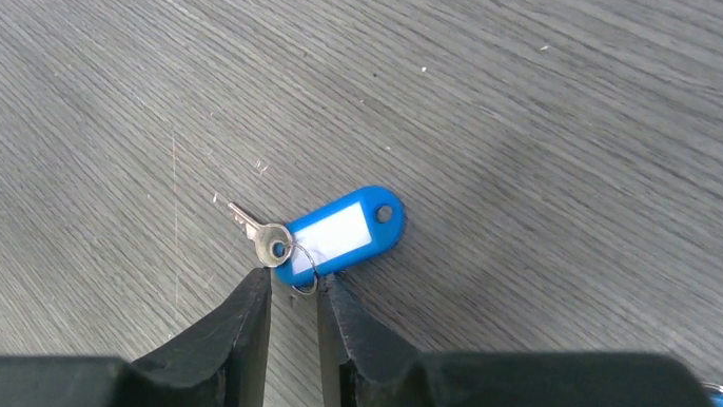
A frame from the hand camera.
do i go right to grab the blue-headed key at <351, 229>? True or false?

True.

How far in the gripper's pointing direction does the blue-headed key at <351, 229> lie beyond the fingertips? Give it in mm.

9 mm.

